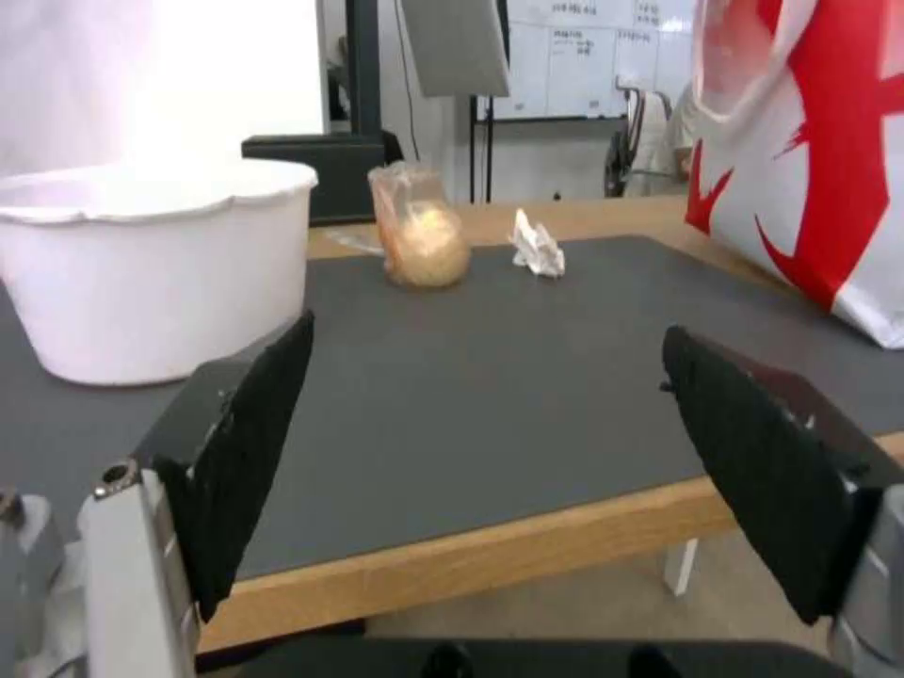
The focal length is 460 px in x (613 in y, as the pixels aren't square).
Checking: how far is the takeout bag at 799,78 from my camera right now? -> 14.6 in
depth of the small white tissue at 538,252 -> 19.0 in
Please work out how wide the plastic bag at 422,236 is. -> 3.2 in
